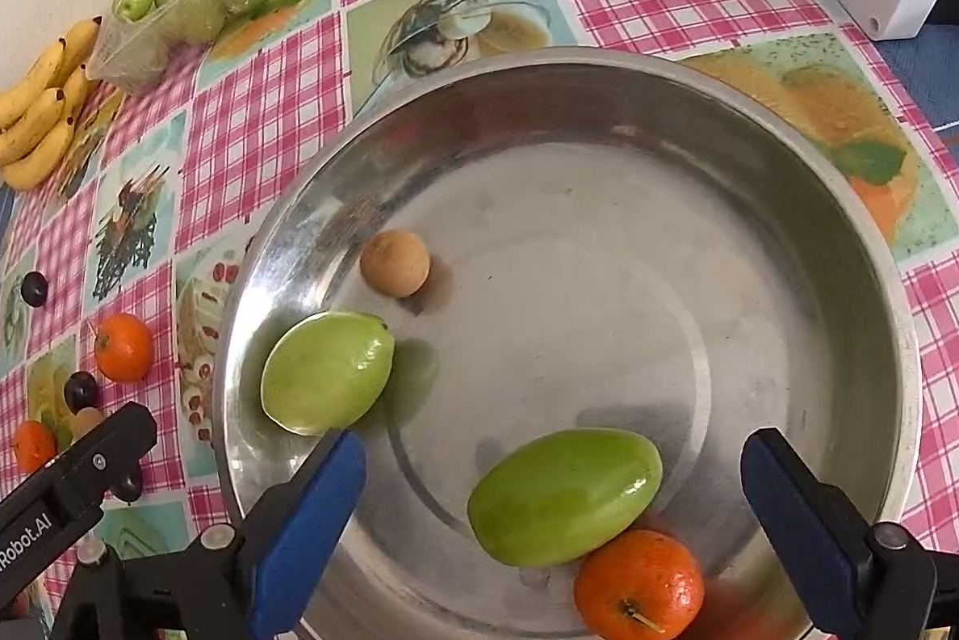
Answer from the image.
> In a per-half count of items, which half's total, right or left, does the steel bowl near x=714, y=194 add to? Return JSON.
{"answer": "right"}
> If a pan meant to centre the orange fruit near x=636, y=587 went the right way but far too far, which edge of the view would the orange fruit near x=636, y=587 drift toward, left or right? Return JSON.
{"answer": "left"}
